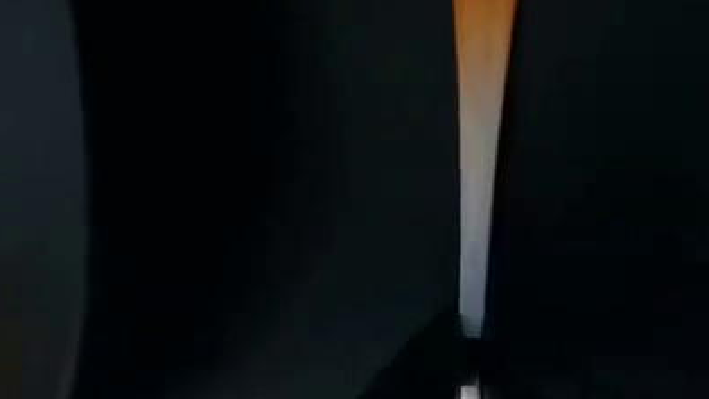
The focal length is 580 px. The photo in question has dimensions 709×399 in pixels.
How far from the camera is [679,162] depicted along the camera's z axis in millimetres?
96

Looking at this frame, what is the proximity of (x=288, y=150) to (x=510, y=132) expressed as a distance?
48 mm

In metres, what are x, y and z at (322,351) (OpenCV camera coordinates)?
(-0.007, 0.035, 0.135)

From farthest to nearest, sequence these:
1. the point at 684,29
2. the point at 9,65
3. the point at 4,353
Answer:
1. the point at 4,353
2. the point at 9,65
3. the point at 684,29

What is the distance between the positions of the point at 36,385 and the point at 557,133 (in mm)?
164

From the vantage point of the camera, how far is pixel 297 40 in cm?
12.4

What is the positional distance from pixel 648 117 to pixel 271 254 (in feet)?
0.28

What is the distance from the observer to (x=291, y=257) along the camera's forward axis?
0.13 m

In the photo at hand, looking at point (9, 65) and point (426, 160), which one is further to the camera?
point (9, 65)

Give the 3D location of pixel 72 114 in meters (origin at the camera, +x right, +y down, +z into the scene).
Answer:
(-0.069, -0.021, 0.155)

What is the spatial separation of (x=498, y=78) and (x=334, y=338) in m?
0.07

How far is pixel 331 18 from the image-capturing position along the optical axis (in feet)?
0.39

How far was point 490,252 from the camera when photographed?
0.370ft

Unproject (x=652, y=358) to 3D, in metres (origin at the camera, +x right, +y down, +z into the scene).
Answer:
(0.056, 0.030, 0.102)

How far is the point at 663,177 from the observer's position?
0.10m

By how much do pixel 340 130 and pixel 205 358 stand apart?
0.07 m

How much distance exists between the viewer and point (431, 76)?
11.3cm

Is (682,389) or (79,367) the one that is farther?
(79,367)

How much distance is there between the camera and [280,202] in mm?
132

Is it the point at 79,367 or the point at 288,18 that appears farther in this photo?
the point at 79,367

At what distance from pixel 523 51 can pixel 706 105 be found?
3.3 centimetres

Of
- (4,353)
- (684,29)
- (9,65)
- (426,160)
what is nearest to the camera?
(684,29)

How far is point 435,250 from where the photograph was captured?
0.12m
